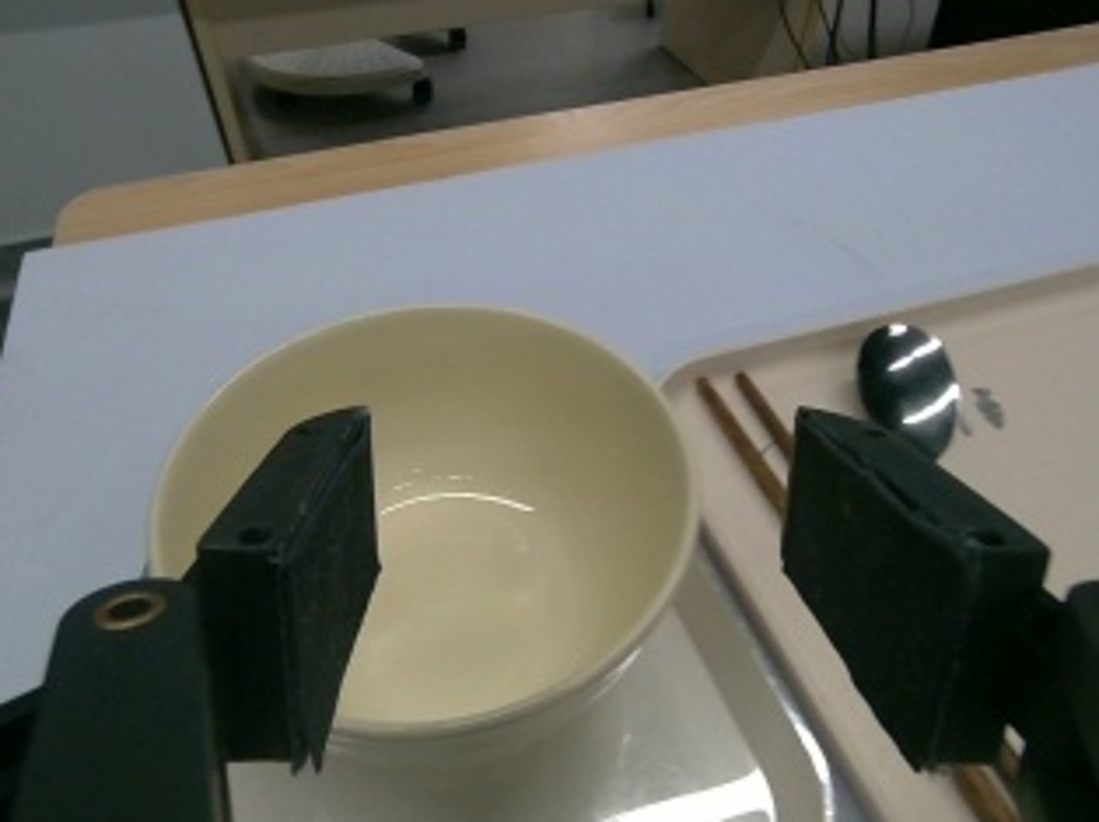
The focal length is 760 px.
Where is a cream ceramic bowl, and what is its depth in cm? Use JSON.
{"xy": [530, 449], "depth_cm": 22.0}
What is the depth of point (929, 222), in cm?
35.4
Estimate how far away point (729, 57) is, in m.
1.684
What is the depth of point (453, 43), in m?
1.959
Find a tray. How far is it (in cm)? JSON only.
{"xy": [1097, 351], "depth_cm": 28.7}
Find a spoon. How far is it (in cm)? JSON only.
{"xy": [904, 372], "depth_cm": 25.5}
